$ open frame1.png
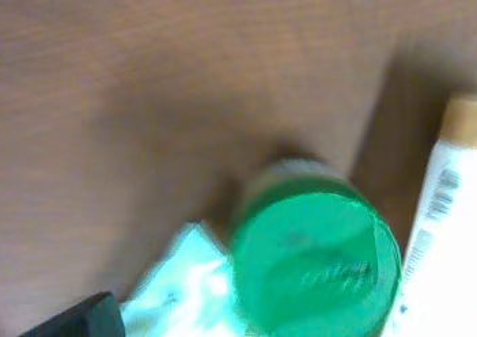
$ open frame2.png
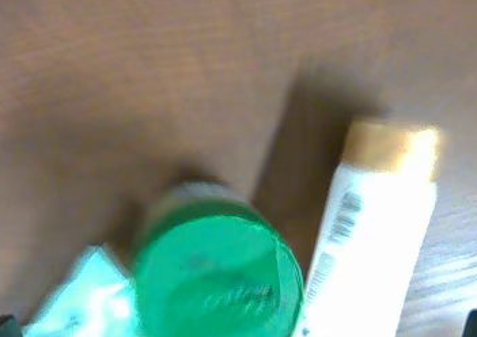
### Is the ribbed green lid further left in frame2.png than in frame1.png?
yes

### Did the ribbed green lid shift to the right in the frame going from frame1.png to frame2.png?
no

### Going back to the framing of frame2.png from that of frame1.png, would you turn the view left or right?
right

